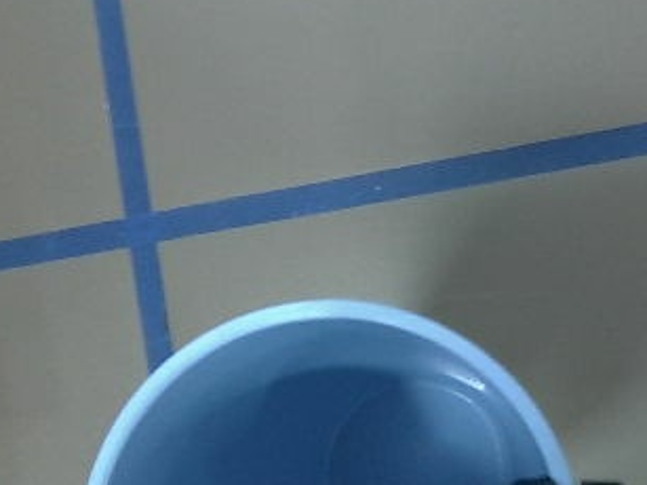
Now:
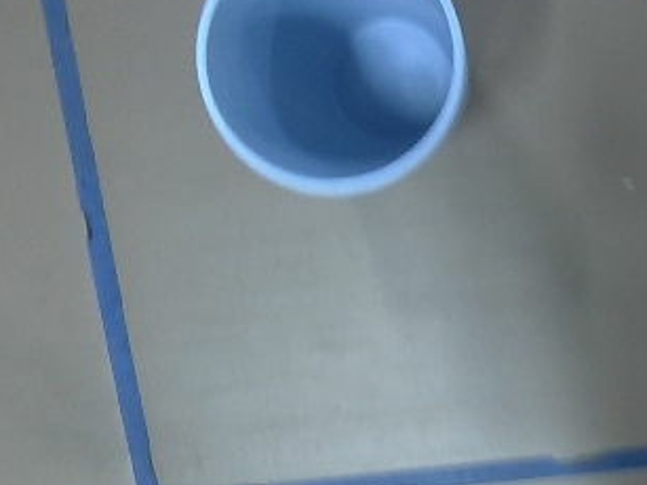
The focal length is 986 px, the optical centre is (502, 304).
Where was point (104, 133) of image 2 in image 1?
hidden
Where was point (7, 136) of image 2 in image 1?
[91, 451]
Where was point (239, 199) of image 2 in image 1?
out of view
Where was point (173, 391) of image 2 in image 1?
out of view
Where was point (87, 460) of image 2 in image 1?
out of view
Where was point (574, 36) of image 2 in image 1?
out of view
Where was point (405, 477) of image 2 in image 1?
out of view
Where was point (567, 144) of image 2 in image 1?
out of view
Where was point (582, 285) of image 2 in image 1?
out of view
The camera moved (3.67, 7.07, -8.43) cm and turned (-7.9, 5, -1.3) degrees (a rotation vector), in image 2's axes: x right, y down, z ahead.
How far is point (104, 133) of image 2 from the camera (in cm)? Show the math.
Match in image 1: hidden, so can't triangulate
Depth: about 40.5 cm
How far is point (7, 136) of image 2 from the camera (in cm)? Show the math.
Match in image 1: (91, 451)
Lens distortion: small
With the camera's turn undone = (91, 451) rotated by (7.9, -5, 1.3) degrees = (-11, 307)
Parallax in y = 307 - 136 = 171 px
Pixels from centre = 307 - 304 = 3 px
Depth = (focal length * move down - pixels from centre * move ahead) / parallax = (986 * 7.07 - 3 * (-8.43)) / 171 = (6971.02 - (-25.29)) / 171 = 6996.31 / 171 = 40.9 cm
